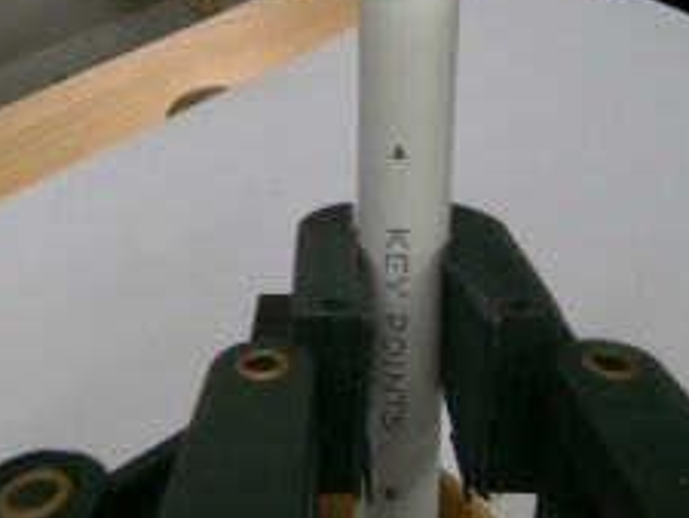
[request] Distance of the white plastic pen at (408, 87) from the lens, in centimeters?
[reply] 7.9 centimeters or so.
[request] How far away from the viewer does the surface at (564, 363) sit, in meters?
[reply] Estimated at 0.070 meters.
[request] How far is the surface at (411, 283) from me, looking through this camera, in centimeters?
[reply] About 8.6 centimeters.
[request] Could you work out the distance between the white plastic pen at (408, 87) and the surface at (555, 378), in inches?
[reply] Best guess: 1.5 inches.
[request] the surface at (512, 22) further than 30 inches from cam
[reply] No
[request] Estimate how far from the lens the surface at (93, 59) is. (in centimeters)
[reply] 143.7 centimeters, roughly.
